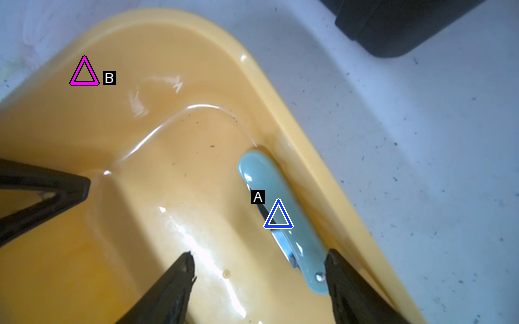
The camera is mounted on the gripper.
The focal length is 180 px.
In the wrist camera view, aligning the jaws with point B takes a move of 72 millimetres left and 85 millimetres up.
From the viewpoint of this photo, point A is 114 millimetres away.
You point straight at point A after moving 12 millimetres right and 8 millimetres up.
